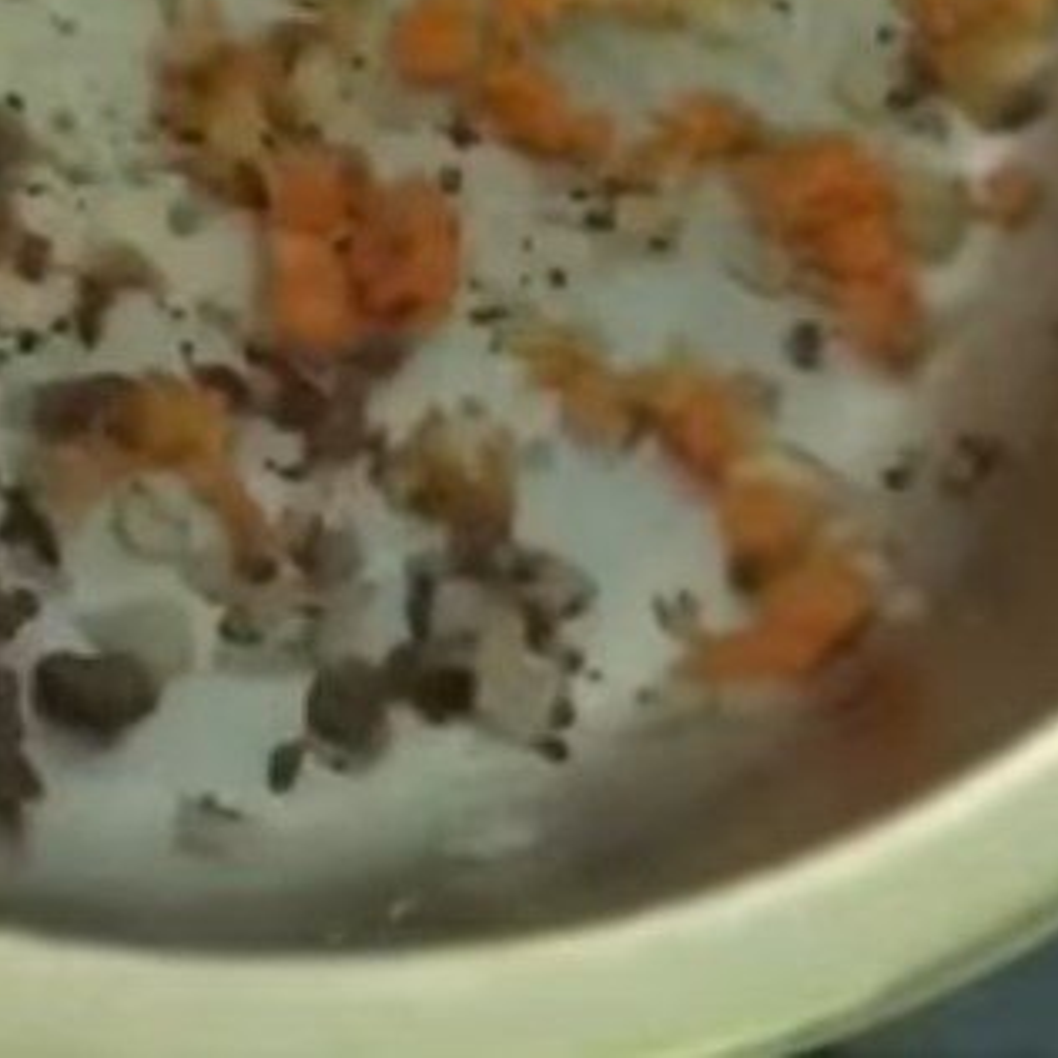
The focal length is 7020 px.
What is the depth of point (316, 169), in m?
0.653
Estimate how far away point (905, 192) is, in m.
0.667
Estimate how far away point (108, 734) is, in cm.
63.2
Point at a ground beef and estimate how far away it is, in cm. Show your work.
Location: (95, 691)
Endpoints: (31, 688), (159, 698)
Size in the image = √((159 - 31)² + (698 - 688)²) = 128 px
Actual size ≈ 1.2 cm
Depth = focal length · actual size / size in the image = 7020 · 1.2 / 128 = 65.8 cm
